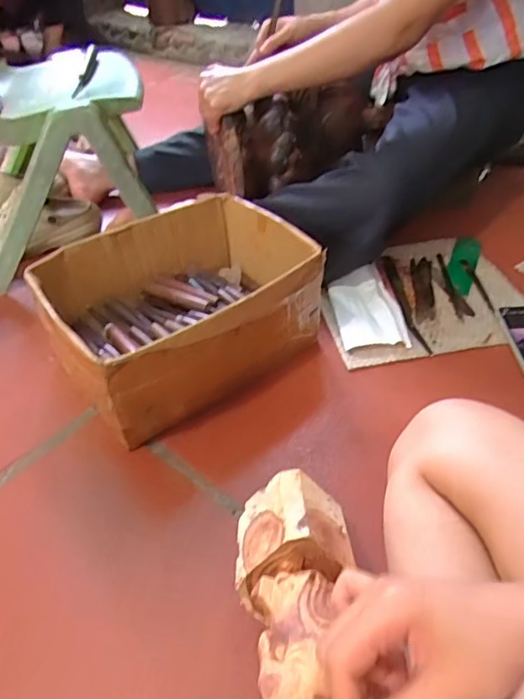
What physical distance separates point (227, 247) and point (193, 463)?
373 mm

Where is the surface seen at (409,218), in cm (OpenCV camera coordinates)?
(25.8, -22.9, 93.7)

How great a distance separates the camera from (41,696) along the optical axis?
1.503 feet

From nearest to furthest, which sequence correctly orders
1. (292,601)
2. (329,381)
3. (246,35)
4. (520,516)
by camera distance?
(292,601)
(520,516)
(329,381)
(246,35)

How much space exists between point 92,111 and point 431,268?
60.1 cm

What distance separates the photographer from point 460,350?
0.764 meters

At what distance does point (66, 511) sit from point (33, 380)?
0.828 feet

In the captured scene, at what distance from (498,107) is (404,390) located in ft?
1.960

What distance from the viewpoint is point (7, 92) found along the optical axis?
931 mm

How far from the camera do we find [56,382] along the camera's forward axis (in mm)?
745

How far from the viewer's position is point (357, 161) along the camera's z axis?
79.0 cm

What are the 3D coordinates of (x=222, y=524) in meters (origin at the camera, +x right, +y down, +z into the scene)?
(-0.044, 0.195, 0.576)

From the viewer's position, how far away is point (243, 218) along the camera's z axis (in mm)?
801

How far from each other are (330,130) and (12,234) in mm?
640

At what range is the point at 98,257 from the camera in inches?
29.80

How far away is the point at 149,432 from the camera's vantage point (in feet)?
2.125

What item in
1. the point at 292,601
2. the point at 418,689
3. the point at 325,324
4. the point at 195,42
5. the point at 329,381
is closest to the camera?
the point at 418,689

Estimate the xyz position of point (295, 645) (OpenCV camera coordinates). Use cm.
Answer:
(2.1, 18.8, 32.6)

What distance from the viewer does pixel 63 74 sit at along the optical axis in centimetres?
94.2

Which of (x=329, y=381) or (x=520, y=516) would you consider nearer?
(x=520, y=516)

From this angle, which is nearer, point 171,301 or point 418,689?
point 418,689

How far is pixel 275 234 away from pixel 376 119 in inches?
18.45

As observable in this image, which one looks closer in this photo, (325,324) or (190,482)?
(190,482)
